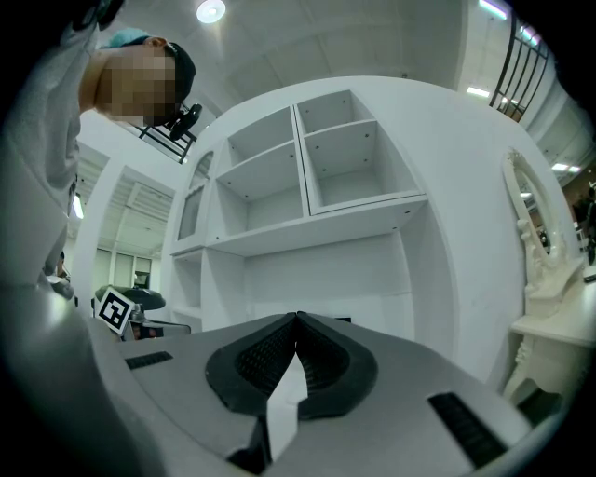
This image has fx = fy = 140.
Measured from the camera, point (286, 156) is 495mm away.
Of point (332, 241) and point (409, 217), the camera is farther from point (332, 241).
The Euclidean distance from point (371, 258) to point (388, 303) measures 180mm.
